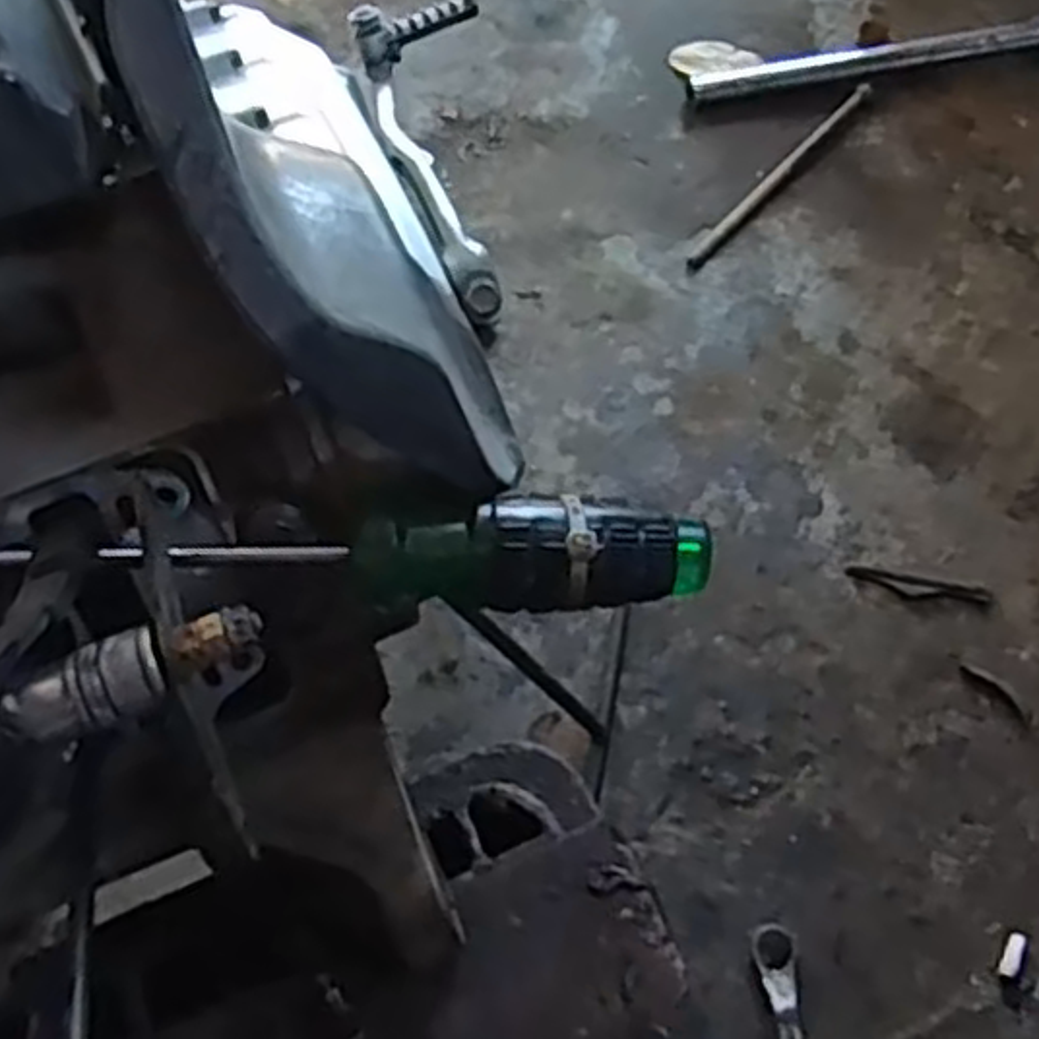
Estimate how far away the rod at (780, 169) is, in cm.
98.9
